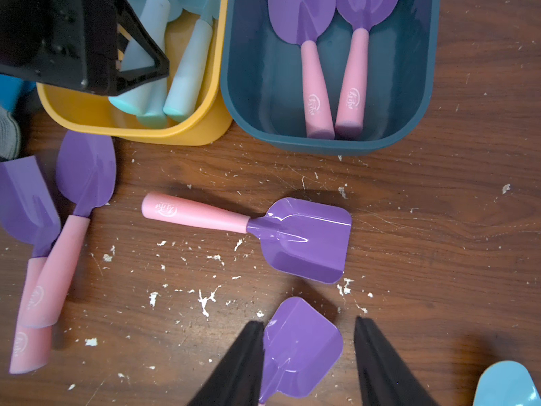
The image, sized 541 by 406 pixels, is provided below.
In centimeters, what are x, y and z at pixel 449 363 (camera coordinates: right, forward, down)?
(17.4, 20.0, 14.6)

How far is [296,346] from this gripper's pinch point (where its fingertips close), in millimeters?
149

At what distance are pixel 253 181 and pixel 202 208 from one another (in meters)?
0.059

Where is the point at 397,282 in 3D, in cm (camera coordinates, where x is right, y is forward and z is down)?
(12.9, 21.7, 7.6)

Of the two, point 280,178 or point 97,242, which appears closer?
point 280,178

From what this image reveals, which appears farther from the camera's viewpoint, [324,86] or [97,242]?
[97,242]

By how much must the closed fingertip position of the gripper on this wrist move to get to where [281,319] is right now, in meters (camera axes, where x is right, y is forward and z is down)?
(-0.001, 0.124, 0.053)

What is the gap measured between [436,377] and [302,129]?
0.874ft

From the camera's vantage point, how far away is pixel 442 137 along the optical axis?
219 mm

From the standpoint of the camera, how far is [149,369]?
0.259 meters

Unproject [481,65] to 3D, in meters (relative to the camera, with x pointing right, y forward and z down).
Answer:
(0.224, 0.216, -0.137)

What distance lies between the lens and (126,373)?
0.263m

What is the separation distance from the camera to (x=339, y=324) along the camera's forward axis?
0.226m

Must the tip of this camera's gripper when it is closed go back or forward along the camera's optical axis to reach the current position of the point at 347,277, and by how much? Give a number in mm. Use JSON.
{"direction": "forward", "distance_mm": 133}

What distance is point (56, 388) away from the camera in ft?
0.908

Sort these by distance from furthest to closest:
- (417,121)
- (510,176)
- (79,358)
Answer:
(79,358) → (510,176) → (417,121)

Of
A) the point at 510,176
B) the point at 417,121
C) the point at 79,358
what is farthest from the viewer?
the point at 79,358

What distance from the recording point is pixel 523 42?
0.209 meters

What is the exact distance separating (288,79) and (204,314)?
25.4 cm

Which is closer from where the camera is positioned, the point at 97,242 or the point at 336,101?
the point at 336,101

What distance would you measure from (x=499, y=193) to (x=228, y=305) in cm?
30.0

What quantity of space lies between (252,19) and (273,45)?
0.121 ft

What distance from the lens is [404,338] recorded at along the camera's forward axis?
211 millimetres

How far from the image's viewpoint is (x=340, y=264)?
214 mm

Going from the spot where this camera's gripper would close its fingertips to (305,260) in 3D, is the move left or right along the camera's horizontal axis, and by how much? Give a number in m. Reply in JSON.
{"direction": "right", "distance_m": 0.024}

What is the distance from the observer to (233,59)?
198 millimetres

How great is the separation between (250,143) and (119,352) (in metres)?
0.254
